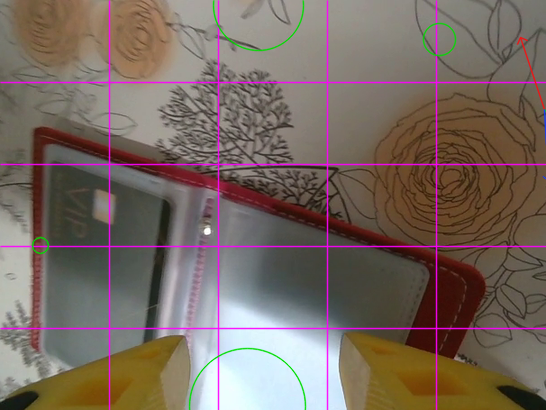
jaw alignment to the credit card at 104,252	57 mm to the left, 6 mm up
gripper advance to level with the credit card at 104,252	41 mm
